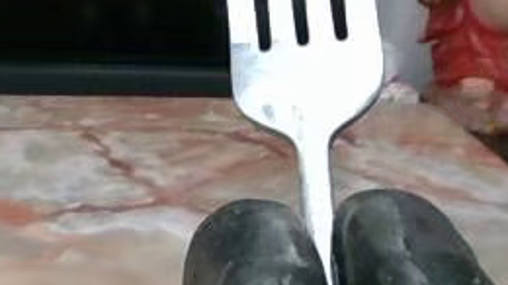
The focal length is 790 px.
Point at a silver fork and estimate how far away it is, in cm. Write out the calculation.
Pixel: (307, 88)
Opposite edges: (231, 68), (382, 53)
Apparent span = √((382 - 231)² + (68 - 53)²) = 152 px
Real span ≈ 2.4 cm
Distance from the camera = focal length · real span / apparent span = 790 · 2.4 / 152 = 12.5 cm
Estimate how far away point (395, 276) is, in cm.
7.7
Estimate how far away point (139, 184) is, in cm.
61.0
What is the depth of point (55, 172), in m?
0.636
